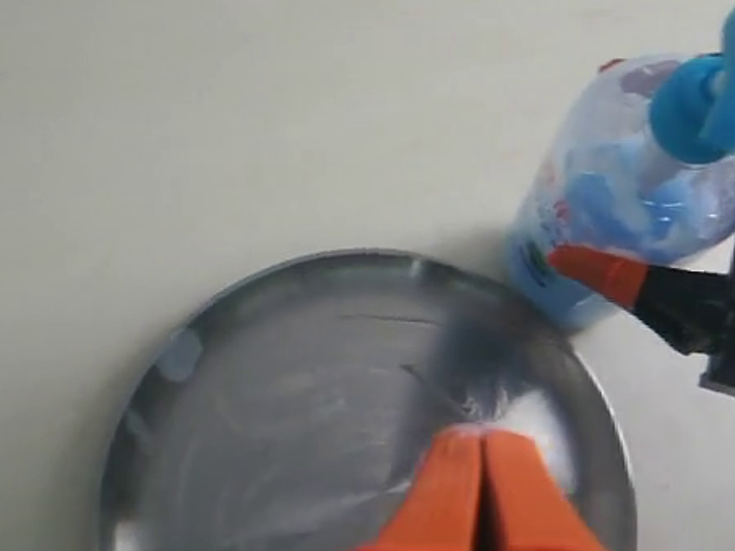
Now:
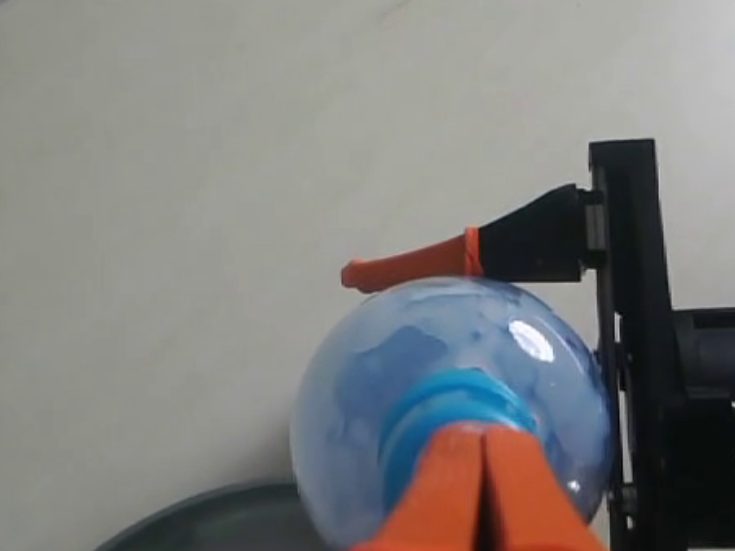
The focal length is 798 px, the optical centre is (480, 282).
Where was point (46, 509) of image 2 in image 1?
[278, 245]
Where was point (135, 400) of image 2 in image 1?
[355, 204]
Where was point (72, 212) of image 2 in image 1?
[346, 80]
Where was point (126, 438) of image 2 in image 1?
[343, 223]
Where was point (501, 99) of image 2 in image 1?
hidden
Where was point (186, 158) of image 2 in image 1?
[427, 77]
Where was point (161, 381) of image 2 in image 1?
[375, 199]
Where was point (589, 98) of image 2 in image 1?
hidden
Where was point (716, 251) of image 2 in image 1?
out of view
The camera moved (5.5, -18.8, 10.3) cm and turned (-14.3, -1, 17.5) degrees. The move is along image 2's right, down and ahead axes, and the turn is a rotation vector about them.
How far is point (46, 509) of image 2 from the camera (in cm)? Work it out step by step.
Match in image 1: (278, 245)
Lens distortion: small
Without the rotation = (278, 245) rotated by (14.3, 1, -17.5) degrees = (253, 106)
Parallax in y = 106 - 509 = -403 px
Pixels from centre = 106 - 282 = -176 px
Depth = (focal length · move down - pixels from centre · move ahead) / parallax = (798 · (-18.8) - (-176) · 10.3) / (-403) = (-15002.4 - (-1812.8)) / (-403) = -13189.6 / (-403) = 32.7 cm
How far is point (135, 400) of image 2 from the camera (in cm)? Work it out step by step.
Match in image 1: (355, 204)
Lens distortion: small
Without the rotation = (355, 204) rotated by (14.3, 1, -17.5) degrees = (313, 40)
Parallax in y = 40 - 400 = -360 px
Pixels from centre = 40 - 282 = -242 px
Depth = (focal length · move down - pixels from centre · move ahead) / parallax = (798 · (-18.8) - (-242) · 10.3) / (-360) = (-15002.4 - (-2492.6)) / (-360) = -12509.8 / (-360) = 34.7 cm
